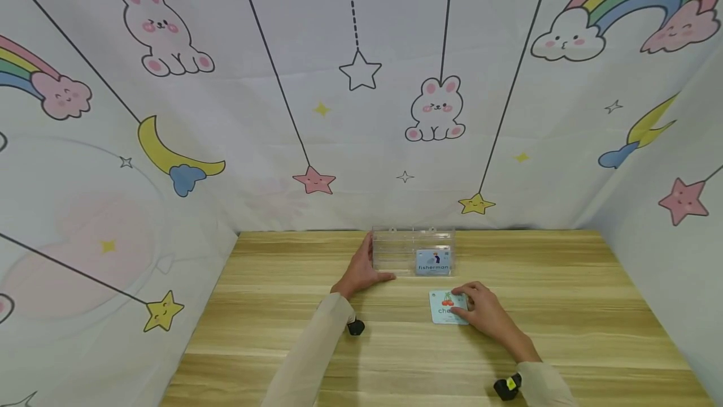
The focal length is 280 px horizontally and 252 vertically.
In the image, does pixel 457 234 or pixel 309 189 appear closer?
pixel 309 189

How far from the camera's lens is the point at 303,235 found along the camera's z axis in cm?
79.8

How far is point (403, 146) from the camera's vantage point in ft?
1.908

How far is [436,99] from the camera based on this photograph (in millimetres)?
499

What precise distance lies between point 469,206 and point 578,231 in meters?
0.317

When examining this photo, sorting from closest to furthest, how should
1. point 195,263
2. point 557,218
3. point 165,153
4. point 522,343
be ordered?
1. point 522,343
2. point 165,153
3. point 195,263
4. point 557,218

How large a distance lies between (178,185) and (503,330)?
73.5 cm

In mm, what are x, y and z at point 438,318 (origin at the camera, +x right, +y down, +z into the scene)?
(158, 282, 608)

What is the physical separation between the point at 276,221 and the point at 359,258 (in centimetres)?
28.6

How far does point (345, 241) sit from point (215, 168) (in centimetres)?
38.6

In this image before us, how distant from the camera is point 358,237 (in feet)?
2.621

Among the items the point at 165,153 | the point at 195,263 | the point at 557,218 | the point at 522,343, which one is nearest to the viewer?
the point at 522,343

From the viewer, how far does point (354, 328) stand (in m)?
0.553

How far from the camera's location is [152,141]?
0.556m

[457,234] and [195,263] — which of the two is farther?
[457,234]

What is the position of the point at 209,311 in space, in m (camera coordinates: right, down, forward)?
(-0.370, 0.283, 0.654)

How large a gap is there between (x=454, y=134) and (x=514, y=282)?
404 millimetres

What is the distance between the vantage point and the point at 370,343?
1.920ft

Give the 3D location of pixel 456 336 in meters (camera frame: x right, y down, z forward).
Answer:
(0.191, 0.312, 0.585)

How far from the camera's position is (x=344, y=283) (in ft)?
1.985

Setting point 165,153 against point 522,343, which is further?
point 165,153

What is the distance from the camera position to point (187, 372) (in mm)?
564

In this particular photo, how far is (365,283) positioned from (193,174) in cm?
48.9
